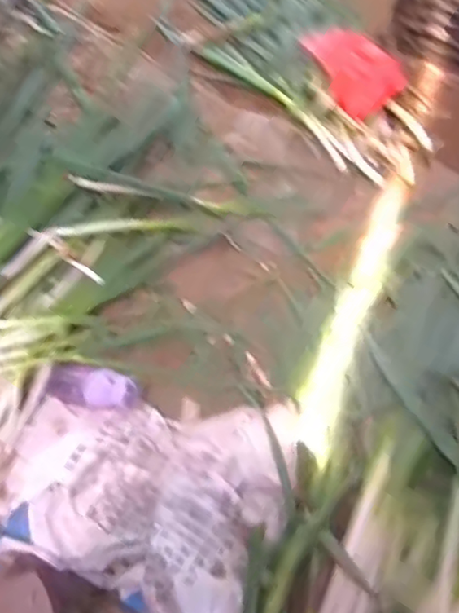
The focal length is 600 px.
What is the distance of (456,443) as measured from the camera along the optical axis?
42.46 inches

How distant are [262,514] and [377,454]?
0.813 feet

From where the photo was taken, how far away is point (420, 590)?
1059 millimetres

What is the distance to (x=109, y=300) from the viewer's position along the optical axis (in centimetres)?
136.5

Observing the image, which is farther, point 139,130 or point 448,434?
point 139,130

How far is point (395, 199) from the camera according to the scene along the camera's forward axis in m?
1.515

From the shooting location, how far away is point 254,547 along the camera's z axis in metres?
1.122

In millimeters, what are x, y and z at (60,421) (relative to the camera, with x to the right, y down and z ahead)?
(-351, 238, 1231)

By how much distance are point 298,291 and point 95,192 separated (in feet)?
1.761

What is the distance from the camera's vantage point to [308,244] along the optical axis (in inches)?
56.97

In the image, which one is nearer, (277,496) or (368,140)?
(277,496)

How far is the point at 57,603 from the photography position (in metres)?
1.184

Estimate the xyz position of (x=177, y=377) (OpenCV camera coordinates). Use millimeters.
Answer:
(-118, 158, 1332)

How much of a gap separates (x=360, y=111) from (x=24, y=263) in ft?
3.109

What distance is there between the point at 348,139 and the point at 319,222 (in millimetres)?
268

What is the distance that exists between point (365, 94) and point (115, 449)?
1114 millimetres

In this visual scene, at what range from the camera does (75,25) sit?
1.720 meters

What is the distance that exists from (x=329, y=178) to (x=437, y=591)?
38.11 inches

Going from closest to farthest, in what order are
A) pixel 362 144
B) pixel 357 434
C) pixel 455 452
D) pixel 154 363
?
1. pixel 455 452
2. pixel 357 434
3. pixel 154 363
4. pixel 362 144

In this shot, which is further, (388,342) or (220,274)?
(220,274)

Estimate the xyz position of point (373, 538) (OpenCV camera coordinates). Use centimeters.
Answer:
(26.5, 42.7, 110.1)

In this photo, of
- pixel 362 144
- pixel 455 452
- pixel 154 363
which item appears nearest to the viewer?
pixel 455 452

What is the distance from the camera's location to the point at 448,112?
5.353 ft
